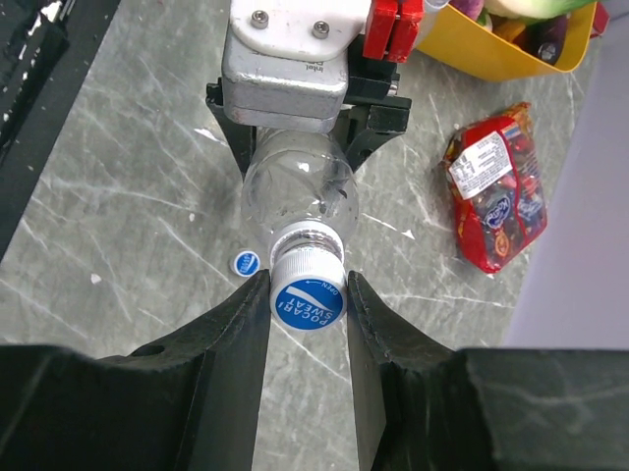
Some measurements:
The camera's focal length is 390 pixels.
The axial distance from the jaws to the bottle at (300,195) is 4 cm.
From the fingertips, the distance to the cap at (309,282) comes to 2 cm.
